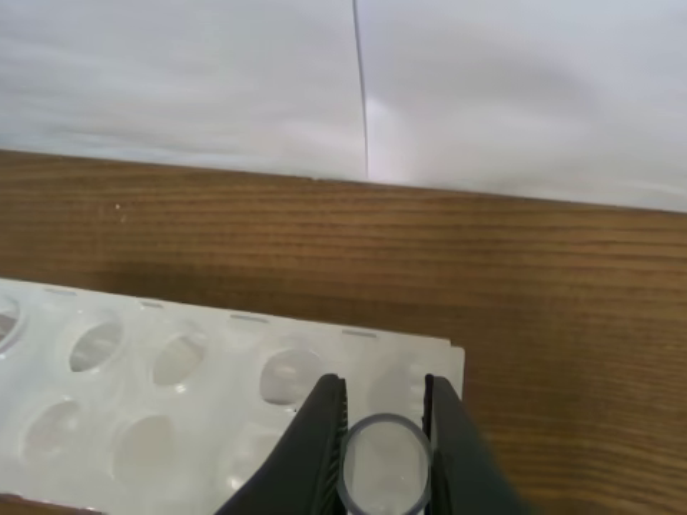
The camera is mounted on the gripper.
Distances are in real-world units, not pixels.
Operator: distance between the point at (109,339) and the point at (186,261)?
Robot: 0.133 m.
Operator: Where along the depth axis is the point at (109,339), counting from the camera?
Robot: 0.137 m.
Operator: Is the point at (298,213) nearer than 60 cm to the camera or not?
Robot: Yes.
